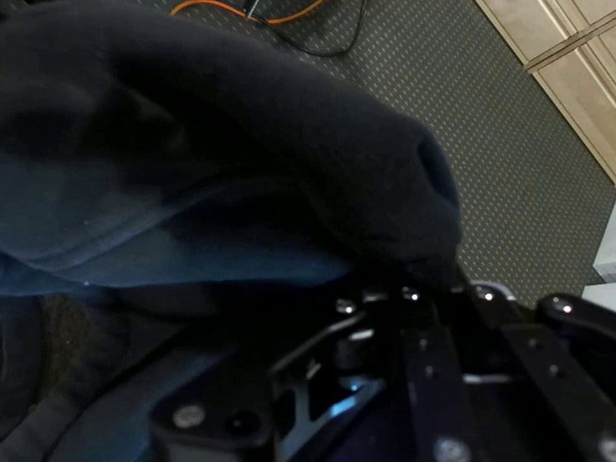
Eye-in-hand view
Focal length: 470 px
- farther target (point column 181, row 225, point column 547, row 156): point column 547, row 156
- depth of point column 500, row 29 (m): 1.74
- point column 50, row 256 distance from lens (m): 0.15
- estimated depth of point column 572, row 183 (m): 1.79
- farther item, point column 230, row 76 vs point column 335, row 29: point column 335, row 29
- range point column 500, row 29 to point column 181, row 225 (m): 1.92
- est. distance point column 572, row 183 to point column 547, row 156 (m): 0.16
